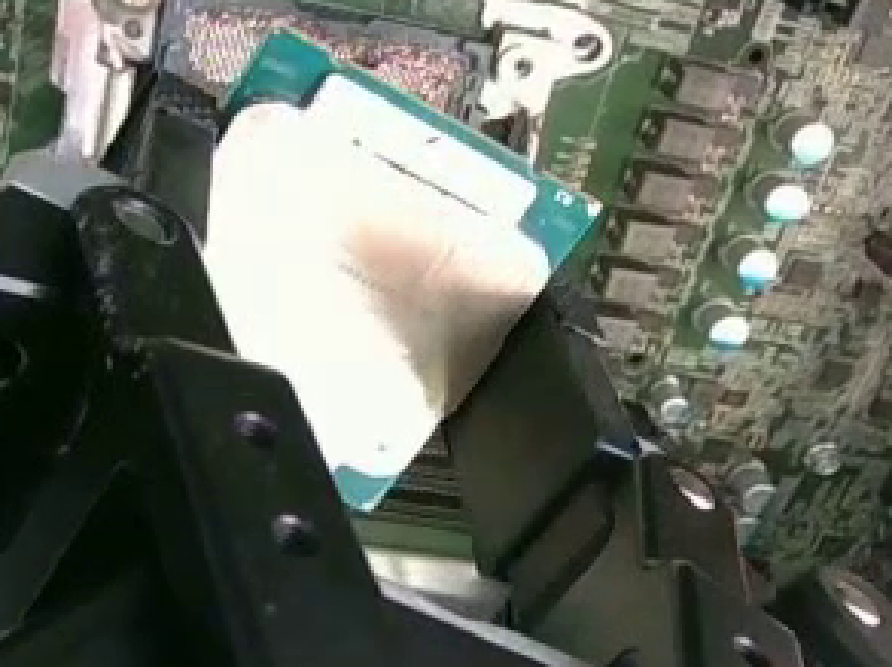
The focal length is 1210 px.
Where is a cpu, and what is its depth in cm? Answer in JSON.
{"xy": [366, 296], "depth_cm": 14.9}
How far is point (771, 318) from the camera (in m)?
0.25
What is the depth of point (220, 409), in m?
0.09
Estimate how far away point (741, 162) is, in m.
0.23
